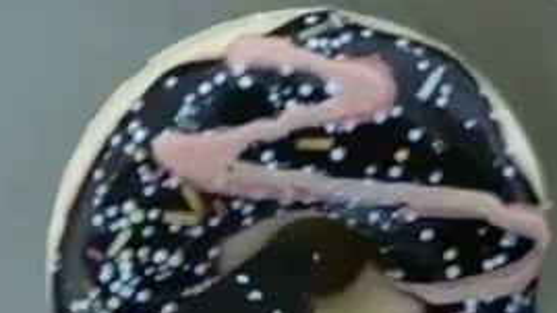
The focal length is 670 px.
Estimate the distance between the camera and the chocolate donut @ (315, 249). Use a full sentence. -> Along the camera's viewing axis, the chocolate donut @ (315, 249) is 10.2 centimetres out.
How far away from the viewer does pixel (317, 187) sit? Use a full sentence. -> The depth of pixel (317, 187) is 9.8 centimetres.
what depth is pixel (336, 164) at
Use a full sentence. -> The z-distance from the camera to pixel (336, 164) is 9.7 centimetres.
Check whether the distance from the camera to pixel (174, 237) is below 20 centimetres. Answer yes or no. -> Yes.
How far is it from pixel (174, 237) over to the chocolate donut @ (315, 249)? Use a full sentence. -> A straight line from pixel (174, 237) to the chocolate donut @ (315, 249) would be 2.1 centimetres long.
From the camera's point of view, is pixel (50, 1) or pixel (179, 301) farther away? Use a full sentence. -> Of pixel (179, 301) and pixel (50, 1), the more remote from the camera is pixel (50, 1).
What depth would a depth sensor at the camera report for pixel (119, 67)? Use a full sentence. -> Pixel (119, 67) has a depth from the camera of 13.2 centimetres.
